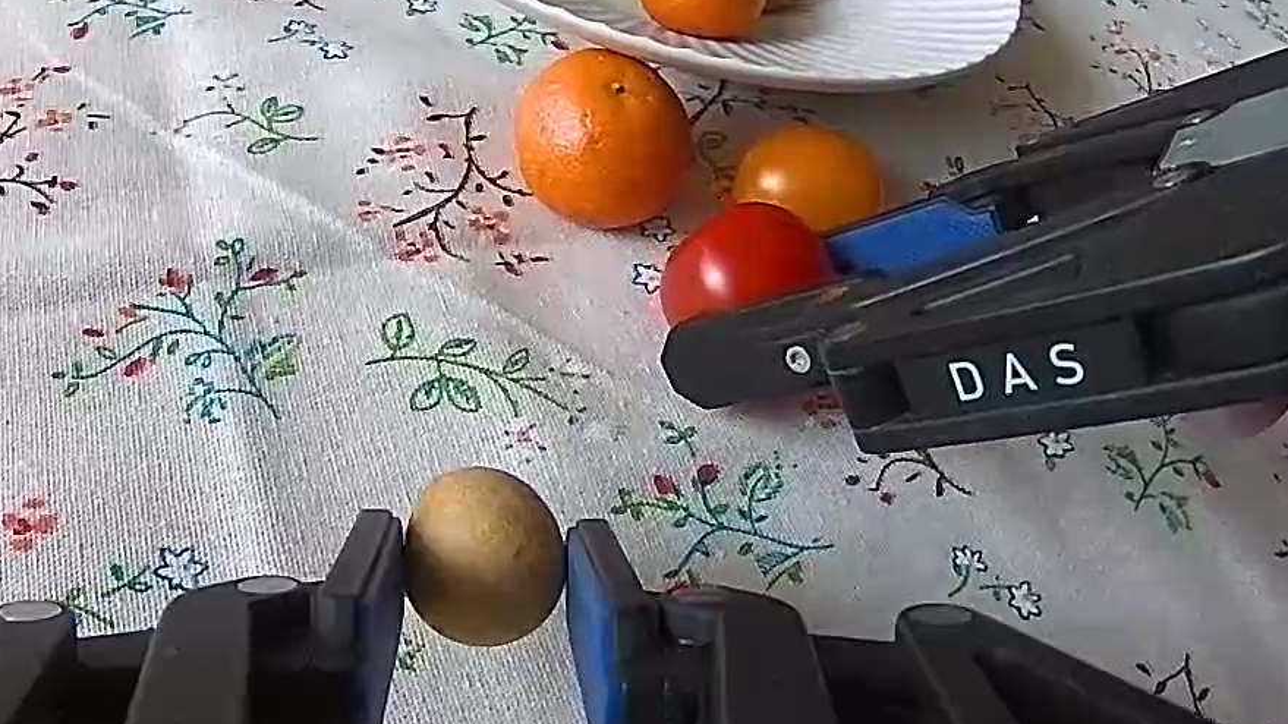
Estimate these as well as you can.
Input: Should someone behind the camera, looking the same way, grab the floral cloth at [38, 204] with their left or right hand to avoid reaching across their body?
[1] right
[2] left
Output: 2
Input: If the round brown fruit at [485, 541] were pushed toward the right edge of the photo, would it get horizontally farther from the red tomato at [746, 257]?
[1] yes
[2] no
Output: 2
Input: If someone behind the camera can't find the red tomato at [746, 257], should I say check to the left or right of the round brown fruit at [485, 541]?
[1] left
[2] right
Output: 2
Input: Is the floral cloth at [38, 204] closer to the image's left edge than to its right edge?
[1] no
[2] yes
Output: 2
